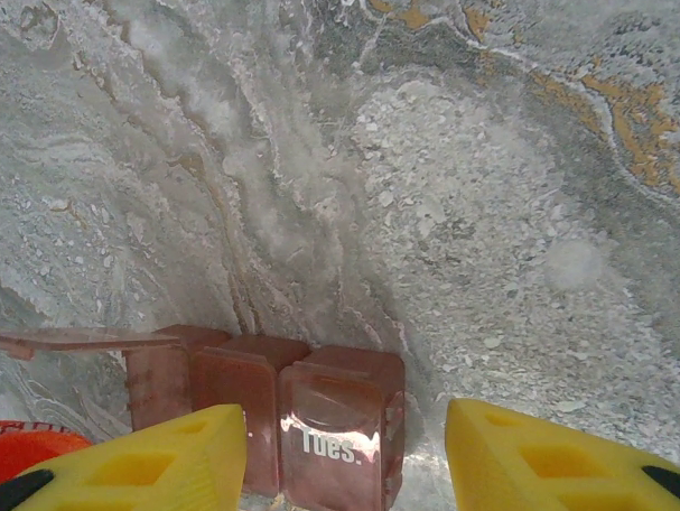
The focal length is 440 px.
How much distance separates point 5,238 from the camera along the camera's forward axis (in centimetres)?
18.7

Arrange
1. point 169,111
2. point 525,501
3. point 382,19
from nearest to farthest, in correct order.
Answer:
point 525,501 → point 382,19 → point 169,111

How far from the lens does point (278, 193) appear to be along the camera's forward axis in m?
0.13

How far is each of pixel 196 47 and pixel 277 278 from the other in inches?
2.97

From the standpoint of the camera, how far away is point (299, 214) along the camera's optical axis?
128mm

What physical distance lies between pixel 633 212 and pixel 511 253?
2.7cm

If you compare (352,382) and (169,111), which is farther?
(169,111)

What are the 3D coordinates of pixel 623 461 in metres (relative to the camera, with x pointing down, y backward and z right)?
(0.031, -0.064, 0.042)

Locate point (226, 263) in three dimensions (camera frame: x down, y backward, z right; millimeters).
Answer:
(3, -141, -36)

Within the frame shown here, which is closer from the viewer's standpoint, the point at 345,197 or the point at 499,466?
the point at 499,466

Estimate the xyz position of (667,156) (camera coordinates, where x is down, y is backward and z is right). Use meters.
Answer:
(-0.021, -0.091, 0.068)

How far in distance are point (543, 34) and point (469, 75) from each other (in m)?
0.02

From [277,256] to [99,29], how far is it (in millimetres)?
102

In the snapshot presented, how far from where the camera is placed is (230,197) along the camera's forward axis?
0.449 feet

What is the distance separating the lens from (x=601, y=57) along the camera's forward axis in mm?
93

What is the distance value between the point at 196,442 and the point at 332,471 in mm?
46

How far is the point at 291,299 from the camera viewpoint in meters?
0.13

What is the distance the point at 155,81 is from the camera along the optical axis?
0.14 meters

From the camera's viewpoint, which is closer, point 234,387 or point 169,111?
point 234,387

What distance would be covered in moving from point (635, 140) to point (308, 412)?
0.10 metres

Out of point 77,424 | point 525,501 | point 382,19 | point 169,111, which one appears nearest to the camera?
point 525,501

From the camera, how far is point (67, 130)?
16.3 centimetres

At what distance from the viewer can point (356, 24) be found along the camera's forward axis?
11.3 centimetres
